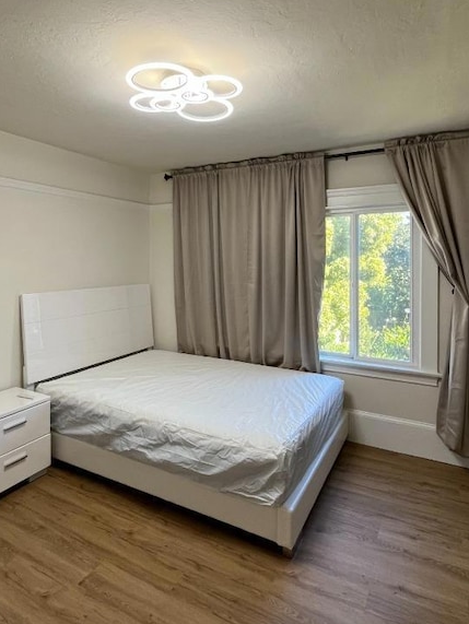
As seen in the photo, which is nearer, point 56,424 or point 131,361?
point 56,424

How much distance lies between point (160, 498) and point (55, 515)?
631 millimetres

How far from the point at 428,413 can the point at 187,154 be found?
2914 millimetres

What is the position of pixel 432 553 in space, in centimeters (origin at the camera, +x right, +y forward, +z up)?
(102, 228, -125)

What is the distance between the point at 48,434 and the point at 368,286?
2770 mm

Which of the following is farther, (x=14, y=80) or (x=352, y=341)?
(x=352, y=341)

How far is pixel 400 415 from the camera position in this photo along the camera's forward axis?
11.1 ft

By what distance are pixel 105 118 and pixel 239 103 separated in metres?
0.92

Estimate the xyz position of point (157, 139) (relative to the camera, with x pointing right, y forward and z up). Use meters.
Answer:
(-0.61, 2.91, 1.36)

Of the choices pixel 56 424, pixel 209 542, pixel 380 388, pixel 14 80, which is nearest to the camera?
pixel 14 80

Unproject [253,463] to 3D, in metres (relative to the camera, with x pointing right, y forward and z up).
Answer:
(0.08, 2.13, -0.78)

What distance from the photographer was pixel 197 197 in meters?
3.85

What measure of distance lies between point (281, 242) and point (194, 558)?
96.9 inches

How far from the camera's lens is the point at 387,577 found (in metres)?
2.10

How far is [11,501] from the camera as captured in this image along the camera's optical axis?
2468mm

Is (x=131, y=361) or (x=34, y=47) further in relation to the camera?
(x=131, y=361)

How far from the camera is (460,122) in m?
2.75

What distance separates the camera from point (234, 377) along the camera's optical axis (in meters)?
3.25

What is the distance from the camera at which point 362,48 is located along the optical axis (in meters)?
1.73

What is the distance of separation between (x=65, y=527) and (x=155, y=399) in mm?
872

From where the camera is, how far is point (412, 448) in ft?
11.0

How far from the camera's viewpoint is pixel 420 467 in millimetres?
3189

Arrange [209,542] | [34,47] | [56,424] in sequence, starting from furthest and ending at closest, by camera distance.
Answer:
1. [56,424]
2. [209,542]
3. [34,47]
